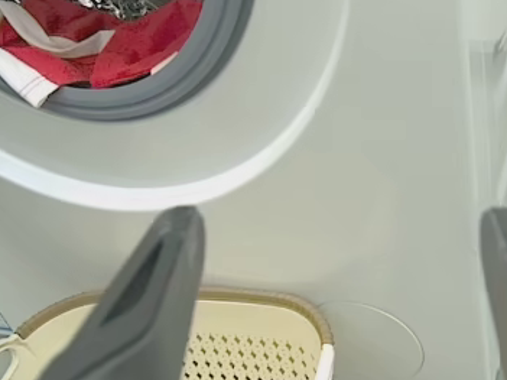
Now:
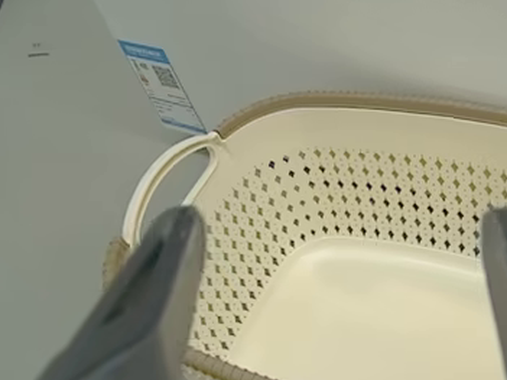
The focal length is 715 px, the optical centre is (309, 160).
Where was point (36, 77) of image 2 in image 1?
out of view
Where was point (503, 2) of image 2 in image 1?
[237, 214]
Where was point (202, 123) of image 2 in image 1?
[7, 323]
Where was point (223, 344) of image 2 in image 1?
out of view
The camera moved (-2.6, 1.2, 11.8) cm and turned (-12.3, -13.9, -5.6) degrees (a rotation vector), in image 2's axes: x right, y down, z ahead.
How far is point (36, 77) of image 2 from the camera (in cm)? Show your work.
In image 1: out of view, so can't triangulate
Depth ≈ 80.1 cm
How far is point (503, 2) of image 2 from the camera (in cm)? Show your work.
In image 1: (237, 214)
Lens distortion: small
Corrected for the turn = (237, 214) rotated by (12.3, 13.9, 5.6) degrees = (415, 60)
Shift in x = 415 - 503 = -88 px
Pixels from centre = 415 - 309 = 106 px
Depth = (focal length * move right - pixels from centre * move ahead) / shift = (715 * (-2.6) - 106 * 11.8) / (-88) = (-1859 - 1250.8) / (-88) = -3109.8 / (-88) = 35.3 cm
